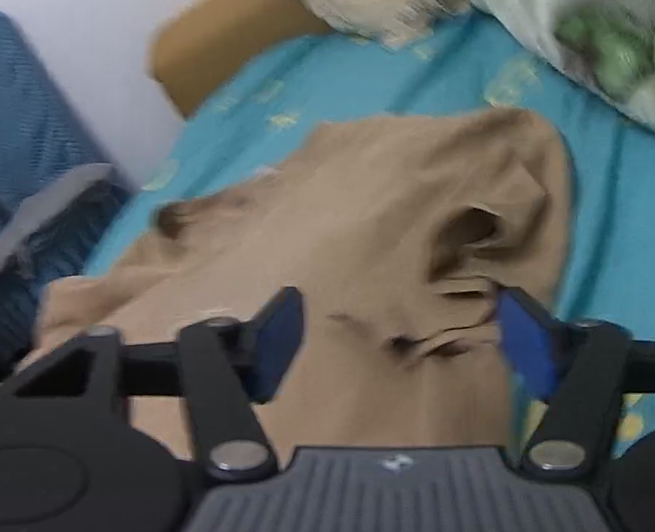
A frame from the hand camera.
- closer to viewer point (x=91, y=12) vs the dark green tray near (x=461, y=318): not in this picture
- the T-shirt near (x=377, y=185) range from camera: 0.375 metres
- shallower of point (x=618, y=168) and point (x=461, y=356): point (x=461, y=356)
